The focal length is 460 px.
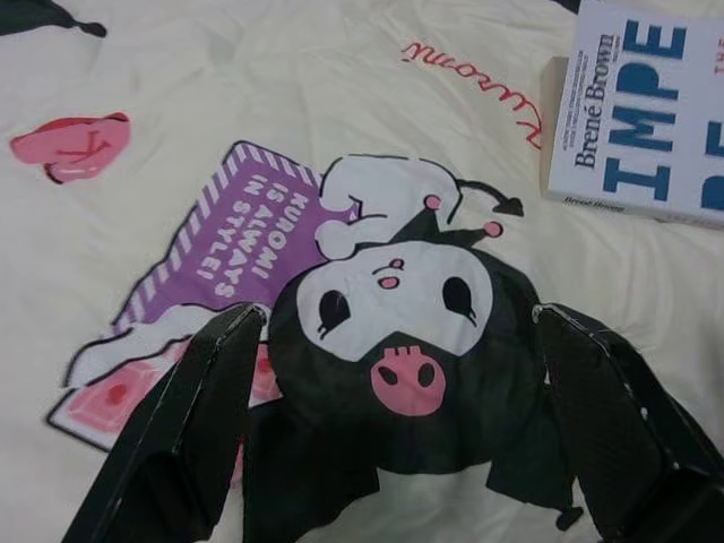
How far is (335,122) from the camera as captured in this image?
0.32 m

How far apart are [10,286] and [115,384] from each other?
0.271 feet

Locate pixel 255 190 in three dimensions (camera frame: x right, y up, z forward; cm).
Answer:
(-6.9, 5.1, 27.7)

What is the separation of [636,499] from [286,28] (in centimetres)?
41.7

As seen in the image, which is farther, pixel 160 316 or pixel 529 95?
pixel 529 95

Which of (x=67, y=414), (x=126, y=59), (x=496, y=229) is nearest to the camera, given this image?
(x=67, y=414)

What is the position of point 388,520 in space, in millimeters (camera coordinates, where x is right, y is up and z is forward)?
(9, -115, 219)

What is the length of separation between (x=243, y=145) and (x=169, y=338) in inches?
5.49

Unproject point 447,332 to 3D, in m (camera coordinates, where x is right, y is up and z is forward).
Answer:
(0.041, -0.030, 0.244)

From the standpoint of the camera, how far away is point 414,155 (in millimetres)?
306

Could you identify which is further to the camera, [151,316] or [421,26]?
[421,26]

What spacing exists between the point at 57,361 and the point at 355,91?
25.7cm

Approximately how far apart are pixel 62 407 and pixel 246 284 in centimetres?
9.7

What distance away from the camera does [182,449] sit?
6.7 cm

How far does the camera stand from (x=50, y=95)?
12.65 inches

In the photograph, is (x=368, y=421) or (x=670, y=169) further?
(x=670, y=169)

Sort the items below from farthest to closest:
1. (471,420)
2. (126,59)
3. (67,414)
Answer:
(126,59)
(471,420)
(67,414)

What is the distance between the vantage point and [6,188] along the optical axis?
269mm

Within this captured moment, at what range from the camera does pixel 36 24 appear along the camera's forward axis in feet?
1.20

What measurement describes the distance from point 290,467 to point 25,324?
146 mm

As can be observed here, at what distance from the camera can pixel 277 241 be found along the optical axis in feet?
0.85

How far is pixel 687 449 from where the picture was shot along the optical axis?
0.219ft

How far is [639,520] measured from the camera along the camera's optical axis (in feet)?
0.24
